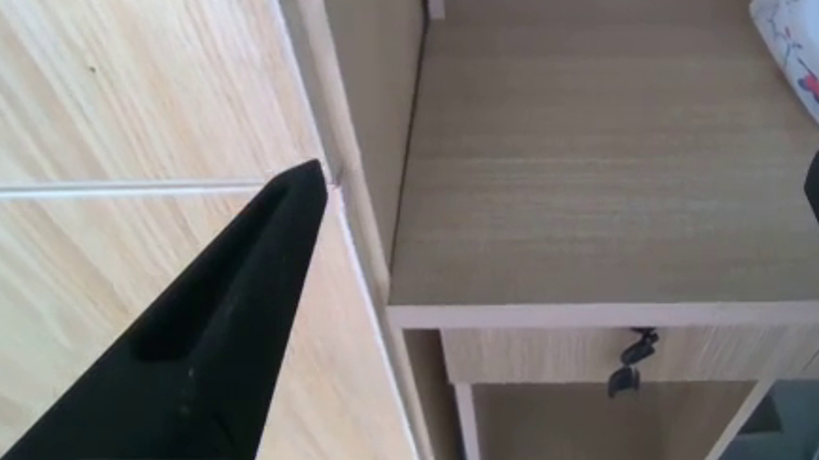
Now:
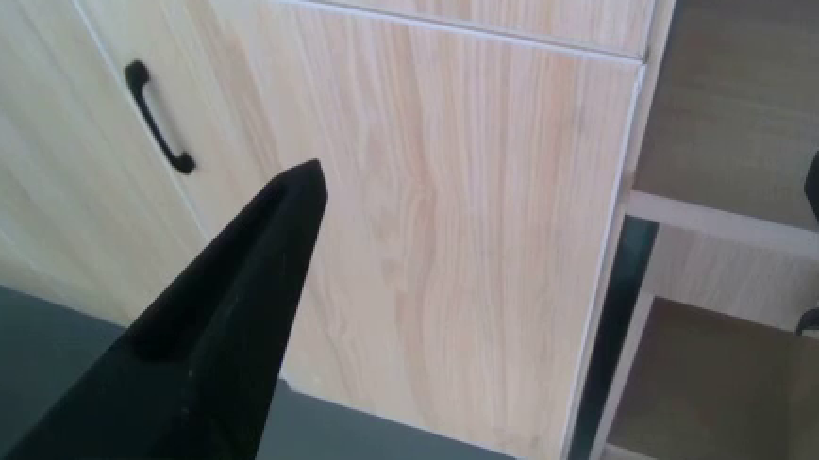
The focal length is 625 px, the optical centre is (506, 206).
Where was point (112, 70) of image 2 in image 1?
out of view
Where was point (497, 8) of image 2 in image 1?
[134, 161]
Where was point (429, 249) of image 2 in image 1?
hidden
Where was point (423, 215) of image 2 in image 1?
hidden
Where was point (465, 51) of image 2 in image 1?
[123, 211]
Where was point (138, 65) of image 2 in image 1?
out of view
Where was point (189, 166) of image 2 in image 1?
out of view
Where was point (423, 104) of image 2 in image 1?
[107, 272]
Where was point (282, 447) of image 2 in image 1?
out of view
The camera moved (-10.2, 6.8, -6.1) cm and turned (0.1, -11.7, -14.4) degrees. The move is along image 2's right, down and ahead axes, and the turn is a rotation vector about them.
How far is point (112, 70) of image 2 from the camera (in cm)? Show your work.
Match in image 1: out of view, so can't triangulate
Depth ≈ 60.0 cm
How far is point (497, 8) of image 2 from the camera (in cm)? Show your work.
Match in image 1: (134, 161)
Lens distortion: small
With the camera's turn undone = (134, 161) rotated by (-0.1, 11.7, 14.4) degrees = (309, 98)
Disparity in x = 309 − 497 = -188 px
Pixels from centre = 309 − 506 = -197 px
Depth = (focal length × move right − pixels from centre × move ahead) / disparity = (625 × (-10.2) − (-197) × (-6.1)) / (-188) = (-6375 − 1201.7) / (-188) = -7576.7 / (-188) = 40.3 cm
